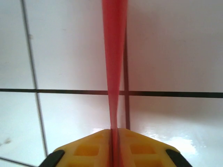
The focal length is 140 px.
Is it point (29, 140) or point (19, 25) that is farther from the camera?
point (29, 140)

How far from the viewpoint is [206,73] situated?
3.70 inches

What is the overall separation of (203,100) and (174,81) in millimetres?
24

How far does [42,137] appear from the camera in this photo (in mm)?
159

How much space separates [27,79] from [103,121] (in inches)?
3.76

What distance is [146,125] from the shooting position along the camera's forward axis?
0.115 metres

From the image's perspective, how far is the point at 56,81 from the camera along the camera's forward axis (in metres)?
0.137

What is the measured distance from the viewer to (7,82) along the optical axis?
0.161 metres

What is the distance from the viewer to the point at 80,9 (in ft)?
0.376

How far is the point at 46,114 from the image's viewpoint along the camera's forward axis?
150 mm

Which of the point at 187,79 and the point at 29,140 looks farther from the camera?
the point at 29,140

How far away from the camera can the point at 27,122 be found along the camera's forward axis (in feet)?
0.532

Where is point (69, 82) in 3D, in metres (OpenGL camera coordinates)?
(-0.041, 0.003, -0.132)

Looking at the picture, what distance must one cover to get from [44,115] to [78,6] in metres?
0.116

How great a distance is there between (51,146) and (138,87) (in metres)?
0.123

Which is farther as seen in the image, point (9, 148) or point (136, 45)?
point (9, 148)

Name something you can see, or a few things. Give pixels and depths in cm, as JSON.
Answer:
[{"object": "folded red paper", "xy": [114, 52], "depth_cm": 11.3}]

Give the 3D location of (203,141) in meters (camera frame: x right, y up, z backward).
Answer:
(0.070, -0.043, -0.103)
